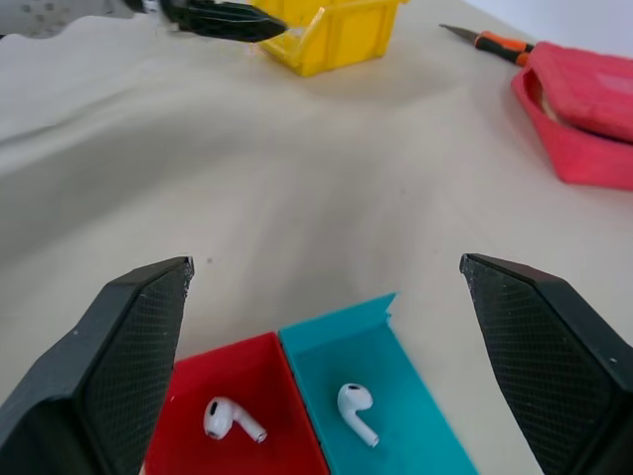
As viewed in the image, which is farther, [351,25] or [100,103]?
[351,25]

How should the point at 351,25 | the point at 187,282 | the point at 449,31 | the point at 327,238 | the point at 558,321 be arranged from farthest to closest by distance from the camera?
the point at 449,31 > the point at 351,25 > the point at 327,238 > the point at 187,282 > the point at 558,321

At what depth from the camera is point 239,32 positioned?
32.1 cm

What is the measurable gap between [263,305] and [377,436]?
0.10 meters

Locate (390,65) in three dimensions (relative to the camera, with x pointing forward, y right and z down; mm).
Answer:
(530, 100, -235)

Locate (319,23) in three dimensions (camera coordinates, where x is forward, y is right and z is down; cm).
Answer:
(43.9, 0.3, -24.3)

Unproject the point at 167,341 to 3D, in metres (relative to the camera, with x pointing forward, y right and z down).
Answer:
(0.086, -0.033, 0.023)

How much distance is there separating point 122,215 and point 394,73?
1.269 feet

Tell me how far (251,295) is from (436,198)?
0.19 metres

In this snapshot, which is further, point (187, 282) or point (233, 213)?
point (233, 213)

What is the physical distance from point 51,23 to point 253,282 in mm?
255

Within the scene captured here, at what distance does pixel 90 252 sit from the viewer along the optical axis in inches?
10.67

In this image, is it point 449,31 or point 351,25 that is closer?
point 351,25

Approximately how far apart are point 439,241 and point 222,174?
192 millimetres

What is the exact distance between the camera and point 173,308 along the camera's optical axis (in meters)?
0.09

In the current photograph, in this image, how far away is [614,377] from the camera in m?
0.06

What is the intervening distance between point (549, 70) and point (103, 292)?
528 millimetres

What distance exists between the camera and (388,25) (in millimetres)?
506

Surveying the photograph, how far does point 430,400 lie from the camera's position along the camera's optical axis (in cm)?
22.0

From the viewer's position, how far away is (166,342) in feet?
0.28

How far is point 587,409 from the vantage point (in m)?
0.06

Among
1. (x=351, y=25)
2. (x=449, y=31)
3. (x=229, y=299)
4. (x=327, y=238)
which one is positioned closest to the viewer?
(x=229, y=299)

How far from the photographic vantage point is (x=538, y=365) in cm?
7.2
